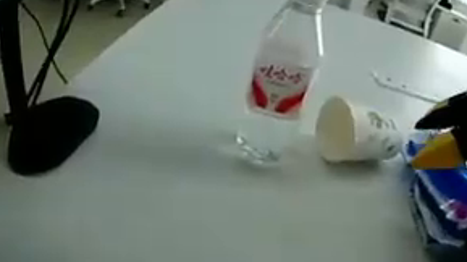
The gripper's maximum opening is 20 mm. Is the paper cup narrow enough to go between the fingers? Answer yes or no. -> no
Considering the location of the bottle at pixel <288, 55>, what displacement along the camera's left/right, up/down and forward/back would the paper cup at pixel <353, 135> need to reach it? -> 63 mm to the left, 61 mm up, 64 mm back
